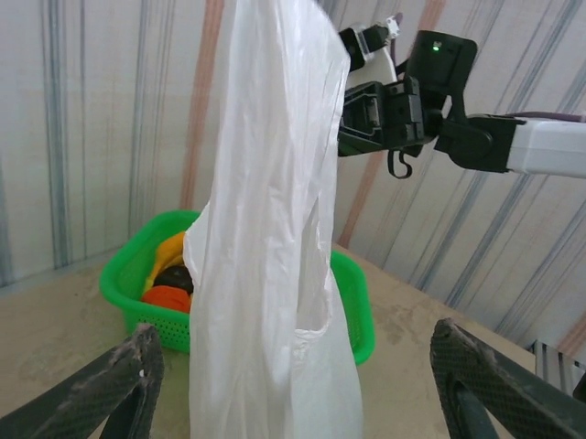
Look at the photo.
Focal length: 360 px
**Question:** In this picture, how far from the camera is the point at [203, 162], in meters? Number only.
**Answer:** 0.788

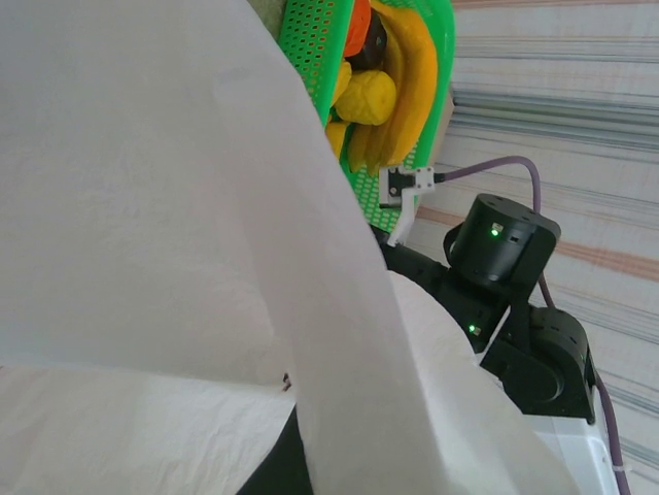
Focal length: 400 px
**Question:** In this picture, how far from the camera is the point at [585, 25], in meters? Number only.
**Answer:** 0.589

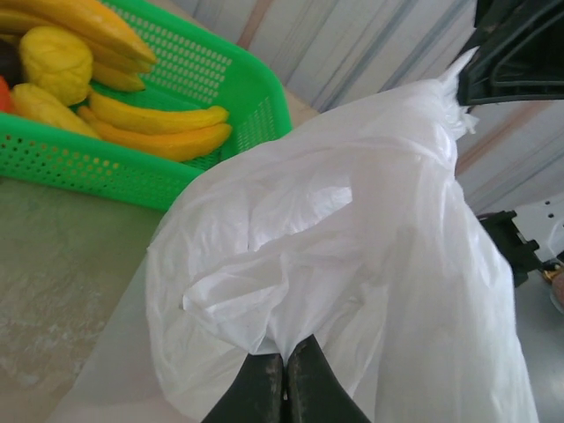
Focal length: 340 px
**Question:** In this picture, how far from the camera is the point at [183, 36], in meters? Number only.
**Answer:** 0.429

